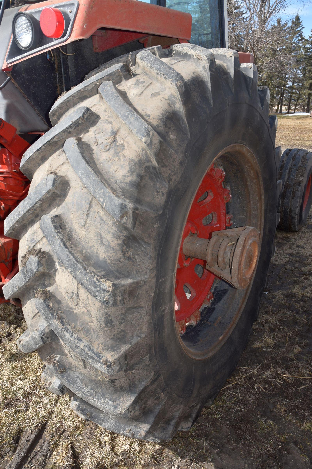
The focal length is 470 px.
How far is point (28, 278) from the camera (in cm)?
158.3
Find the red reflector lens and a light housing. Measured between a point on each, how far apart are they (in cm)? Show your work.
Red reflector lens: at (52, 22), depth ≈ 167.5 cm
Light housing: at (26, 31), depth ≈ 176.0 cm
Gap across the image ≈ 11.4 cm
Depth gap = 176.0 - 167.5 = 8.5 cm
Straight-line distance = sqrt(gap across the image^2 + depth gap^2) = sqrt(11.4^2 + 8.5^2) = 14.2 cm
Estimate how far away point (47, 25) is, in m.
1.68
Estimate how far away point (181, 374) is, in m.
1.88
